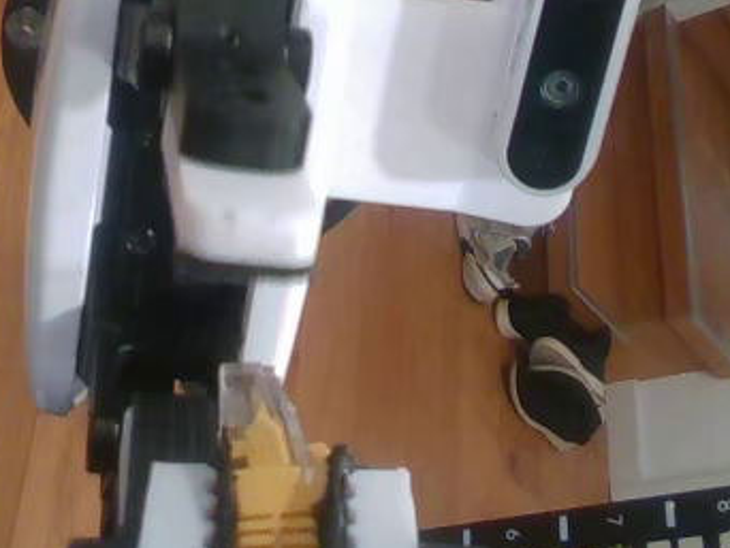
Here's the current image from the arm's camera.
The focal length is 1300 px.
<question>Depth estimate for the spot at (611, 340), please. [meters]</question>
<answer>about 3.130 m</answer>
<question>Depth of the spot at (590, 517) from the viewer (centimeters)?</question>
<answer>about 54.2 cm</answer>
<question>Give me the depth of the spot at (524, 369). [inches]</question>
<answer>about 118.4 in</answer>
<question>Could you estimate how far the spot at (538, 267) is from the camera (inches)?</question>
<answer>about 120.9 in</answer>
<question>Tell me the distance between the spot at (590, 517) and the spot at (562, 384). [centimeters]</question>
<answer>about 254.6 cm</answer>
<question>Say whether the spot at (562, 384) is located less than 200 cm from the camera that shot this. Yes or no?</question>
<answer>no</answer>
